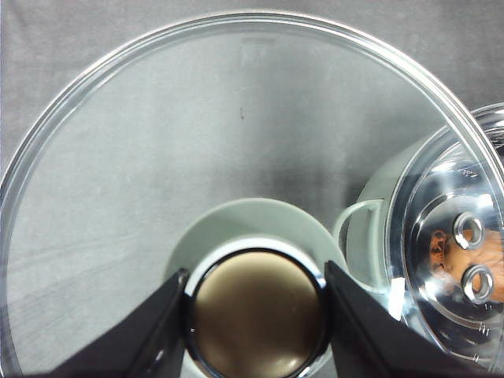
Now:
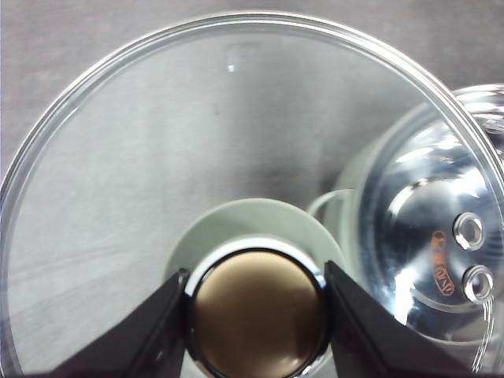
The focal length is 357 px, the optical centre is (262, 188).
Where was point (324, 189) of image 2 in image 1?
[348, 197]
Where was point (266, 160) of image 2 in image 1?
[290, 166]
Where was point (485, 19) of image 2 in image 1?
out of view
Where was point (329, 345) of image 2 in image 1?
on the gripper
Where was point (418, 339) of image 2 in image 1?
on the gripper
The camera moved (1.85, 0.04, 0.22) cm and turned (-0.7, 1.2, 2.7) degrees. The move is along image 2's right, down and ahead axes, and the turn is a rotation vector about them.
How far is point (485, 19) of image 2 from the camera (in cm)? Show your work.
Same point in image 1: out of view, so can't triangulate
Estimated depth ≈ 45.4 cm
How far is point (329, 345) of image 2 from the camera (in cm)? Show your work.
Same point in image 1: it moves with the camera, so can't triangulate
Estimated depth ≈ 9.4 cm
